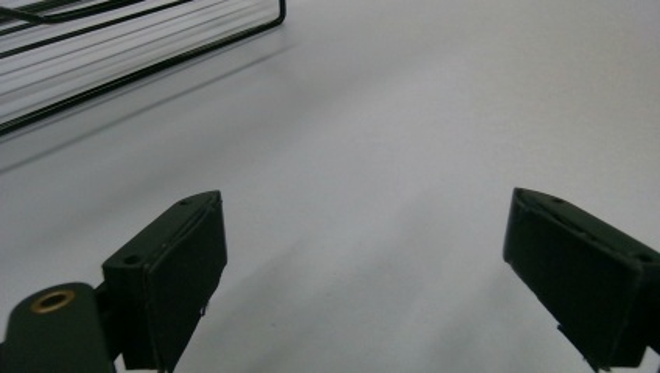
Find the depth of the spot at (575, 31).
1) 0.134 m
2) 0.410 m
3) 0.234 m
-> 3
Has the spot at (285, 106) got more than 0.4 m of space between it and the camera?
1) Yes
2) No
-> 2
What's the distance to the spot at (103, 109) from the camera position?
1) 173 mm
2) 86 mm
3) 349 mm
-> 1
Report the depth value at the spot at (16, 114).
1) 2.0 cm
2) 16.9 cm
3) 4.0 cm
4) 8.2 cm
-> 2
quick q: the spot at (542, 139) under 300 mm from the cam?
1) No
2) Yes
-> 2
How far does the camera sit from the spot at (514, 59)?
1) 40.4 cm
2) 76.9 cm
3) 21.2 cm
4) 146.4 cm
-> 3
